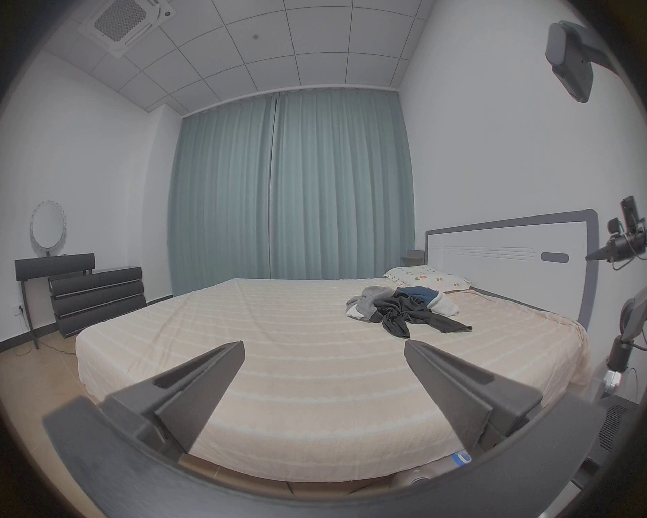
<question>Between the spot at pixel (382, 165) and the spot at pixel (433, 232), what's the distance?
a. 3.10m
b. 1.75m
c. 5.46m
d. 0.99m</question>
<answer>d.</answer>
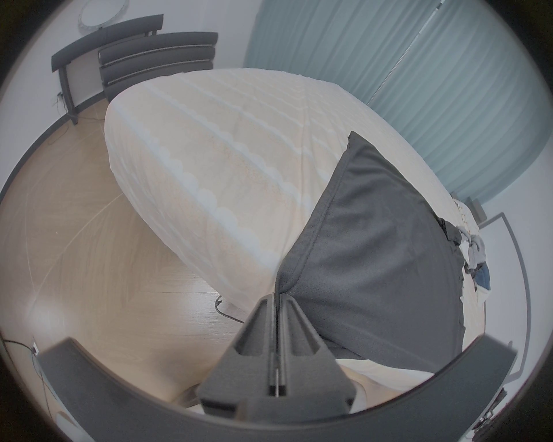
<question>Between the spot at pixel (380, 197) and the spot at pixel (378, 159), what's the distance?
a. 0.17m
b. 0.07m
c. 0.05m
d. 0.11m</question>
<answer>d.</answer>
